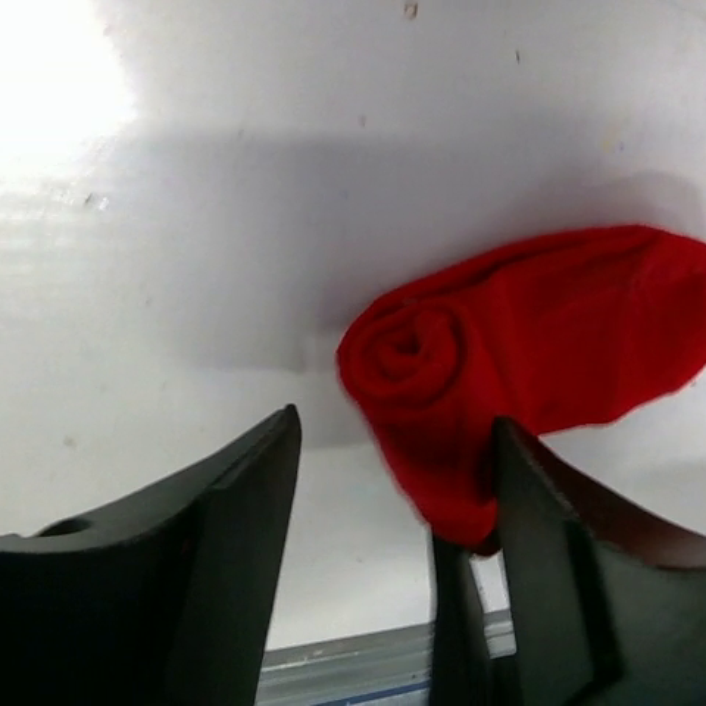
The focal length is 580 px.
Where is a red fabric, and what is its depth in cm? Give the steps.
Position in the image: (556, 331)
Endpoints: (386, 457), (667, 232)
Size in the image = √((667 − 386)² + (457 − 232)²) = 360 px
Real size ≈ 9.7 cm
Depth = focal length × real size / size in the image = 580 × 9.7 / 360 = 15.6 cm
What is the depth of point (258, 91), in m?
0.113
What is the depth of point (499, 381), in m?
0.157
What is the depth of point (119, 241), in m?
0.127
